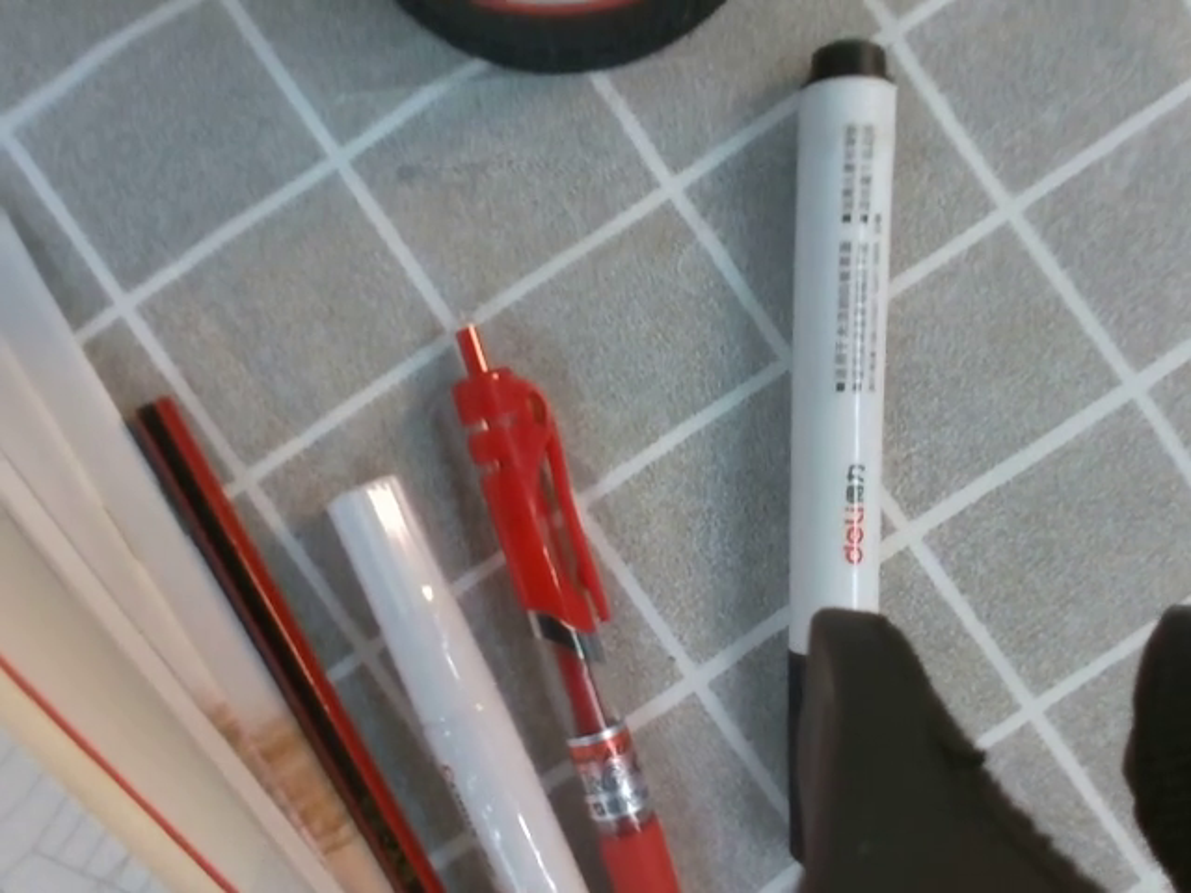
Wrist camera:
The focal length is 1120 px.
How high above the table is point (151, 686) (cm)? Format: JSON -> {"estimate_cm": 1.6}
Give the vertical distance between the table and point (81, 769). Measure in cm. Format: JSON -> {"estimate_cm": 3.2}
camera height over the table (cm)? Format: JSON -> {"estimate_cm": 20.7}
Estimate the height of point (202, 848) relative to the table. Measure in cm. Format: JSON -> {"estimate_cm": 2.8}
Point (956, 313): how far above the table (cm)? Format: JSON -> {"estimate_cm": 0.0}
